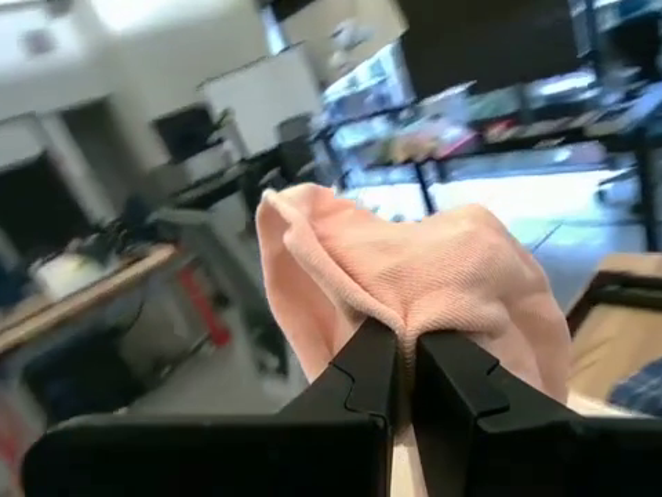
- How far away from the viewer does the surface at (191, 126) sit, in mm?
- 3395 millimeters.
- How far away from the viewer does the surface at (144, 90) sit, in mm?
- 3689 millimeters.
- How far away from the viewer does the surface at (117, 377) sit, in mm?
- 2751 millimeters.
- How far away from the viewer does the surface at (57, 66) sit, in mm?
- 3381 millimeters.
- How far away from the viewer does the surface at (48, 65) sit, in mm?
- 3357 millimeters.
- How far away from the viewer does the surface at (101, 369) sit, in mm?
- 2709 millimeters.
